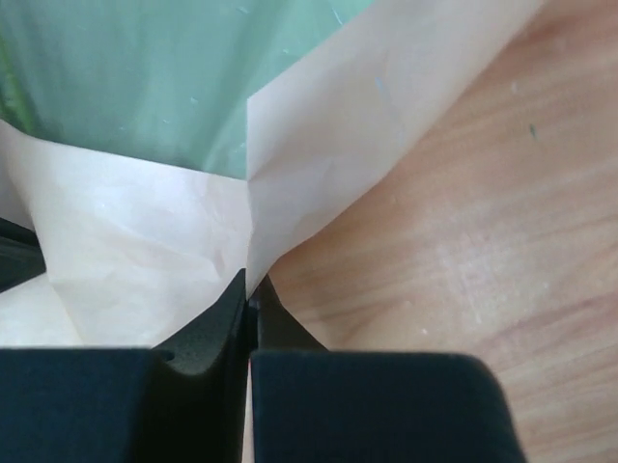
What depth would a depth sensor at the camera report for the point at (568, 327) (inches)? 5.9 inches
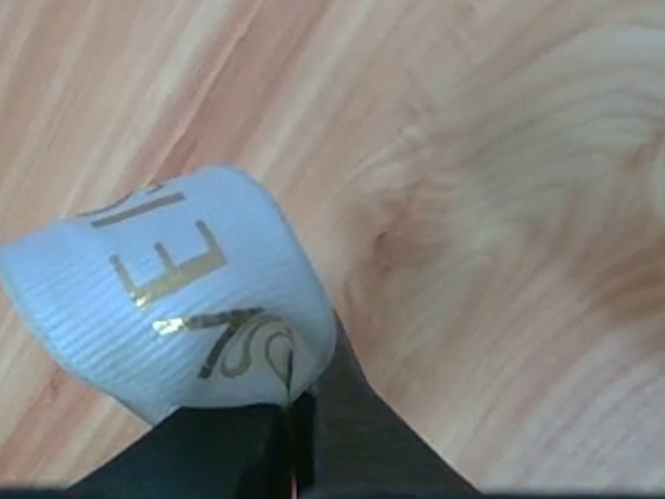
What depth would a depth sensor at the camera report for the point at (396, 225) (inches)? 7.9 inches
